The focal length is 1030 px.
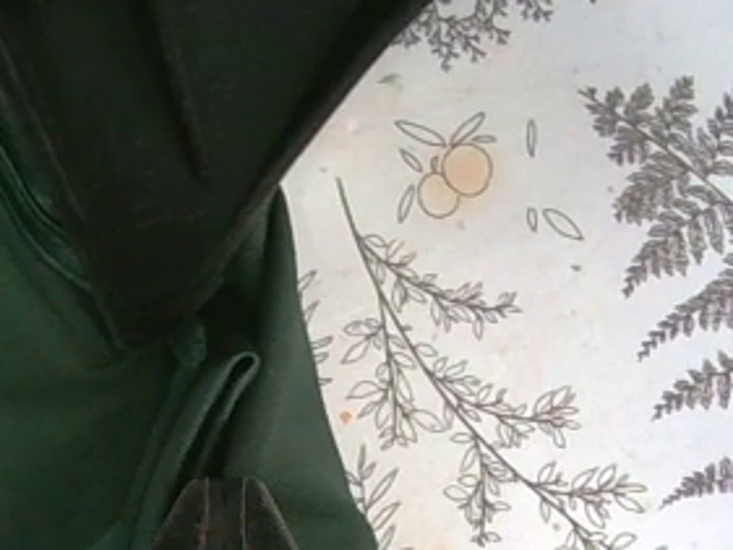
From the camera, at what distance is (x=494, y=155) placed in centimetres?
20.6

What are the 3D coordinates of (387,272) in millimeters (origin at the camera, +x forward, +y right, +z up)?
(202, 4, 0)

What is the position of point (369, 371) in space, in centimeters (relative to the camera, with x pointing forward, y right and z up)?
(20.2, 0.0, -1.9)

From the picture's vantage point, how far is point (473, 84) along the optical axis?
20.6cm

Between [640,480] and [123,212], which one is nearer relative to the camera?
[123,212]

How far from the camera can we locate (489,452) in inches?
8.10

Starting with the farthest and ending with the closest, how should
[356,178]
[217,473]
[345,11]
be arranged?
[356,178]
[217,473]
[345,11]

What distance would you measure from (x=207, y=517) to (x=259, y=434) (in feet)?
0.175

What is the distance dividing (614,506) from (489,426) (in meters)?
0.031

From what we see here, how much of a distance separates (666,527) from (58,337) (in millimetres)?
127

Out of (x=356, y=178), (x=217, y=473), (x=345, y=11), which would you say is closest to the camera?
(x=345, y=11)

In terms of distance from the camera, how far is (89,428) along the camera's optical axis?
0.604ft

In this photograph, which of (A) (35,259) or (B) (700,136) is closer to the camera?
(A) (35,259)

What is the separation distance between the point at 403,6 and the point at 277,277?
5.8 cm

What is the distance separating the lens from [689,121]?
21.3 centimetres

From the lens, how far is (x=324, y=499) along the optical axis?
7.52 inches

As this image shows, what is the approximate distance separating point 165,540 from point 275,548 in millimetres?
13

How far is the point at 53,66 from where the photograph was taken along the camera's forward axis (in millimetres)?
136

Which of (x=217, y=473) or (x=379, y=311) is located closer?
(x=217, y=473)

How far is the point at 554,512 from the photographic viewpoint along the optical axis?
0.208m

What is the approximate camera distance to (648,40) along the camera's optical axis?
0.695 feet

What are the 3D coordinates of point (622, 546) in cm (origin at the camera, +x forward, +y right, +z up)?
(21.0, 5.1, -5.5)
